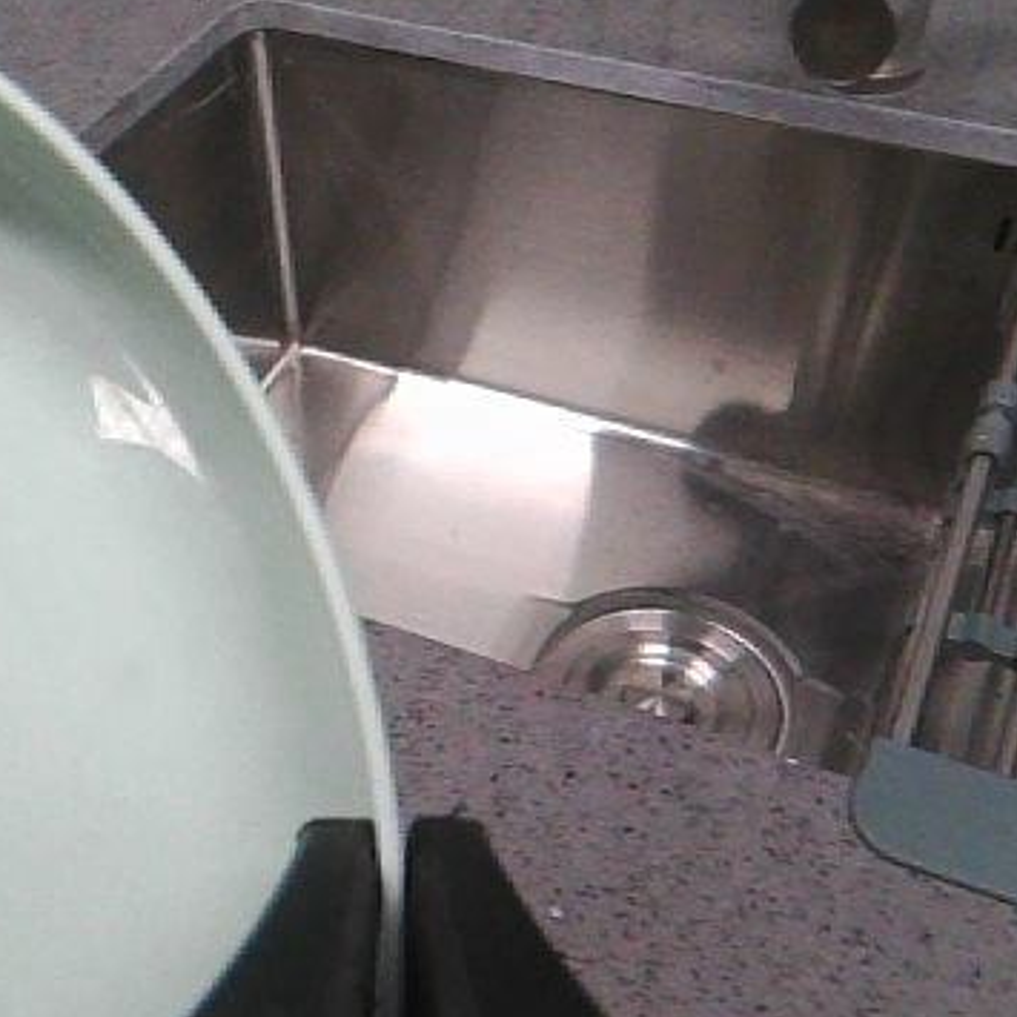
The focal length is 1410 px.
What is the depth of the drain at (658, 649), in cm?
60.8
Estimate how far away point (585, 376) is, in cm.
70.4
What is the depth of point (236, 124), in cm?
66.7
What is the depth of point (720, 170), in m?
0.600
